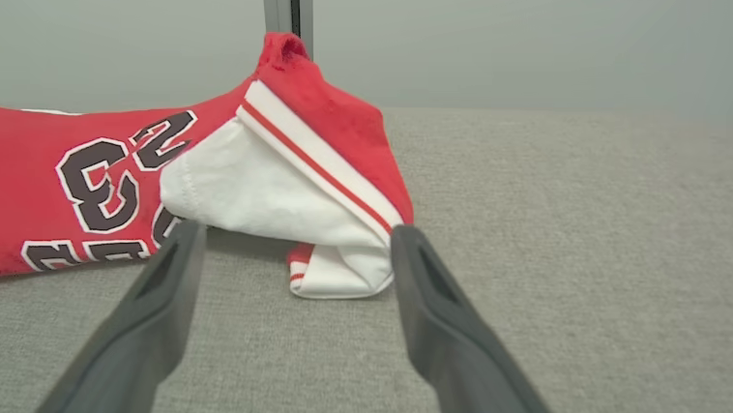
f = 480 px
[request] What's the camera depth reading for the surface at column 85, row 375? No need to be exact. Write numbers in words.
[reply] sixty-three millimetres
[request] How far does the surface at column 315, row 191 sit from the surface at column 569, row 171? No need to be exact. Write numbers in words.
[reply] one hundred ninety-one millimetres
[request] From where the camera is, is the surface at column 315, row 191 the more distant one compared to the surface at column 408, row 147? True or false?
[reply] false
